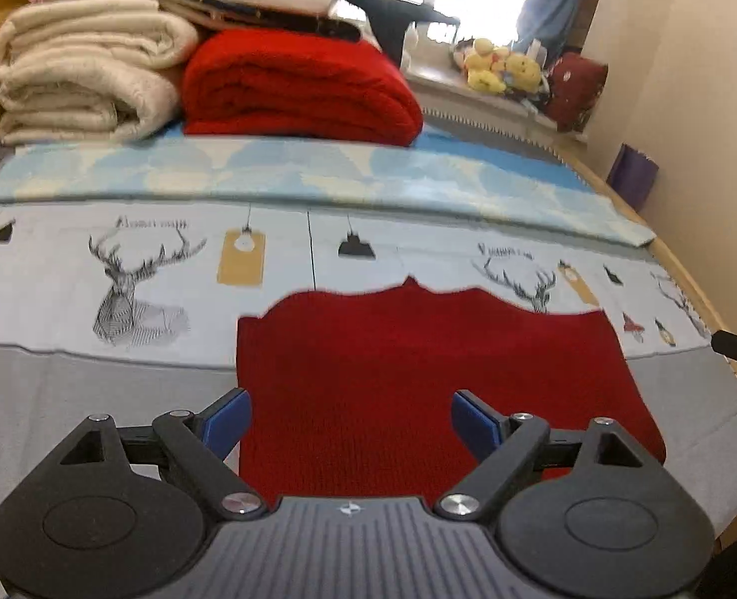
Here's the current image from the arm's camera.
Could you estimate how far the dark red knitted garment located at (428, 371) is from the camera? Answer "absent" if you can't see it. approximately 380 mm
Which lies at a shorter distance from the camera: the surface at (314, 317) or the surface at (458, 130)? the surface at (314, 317)
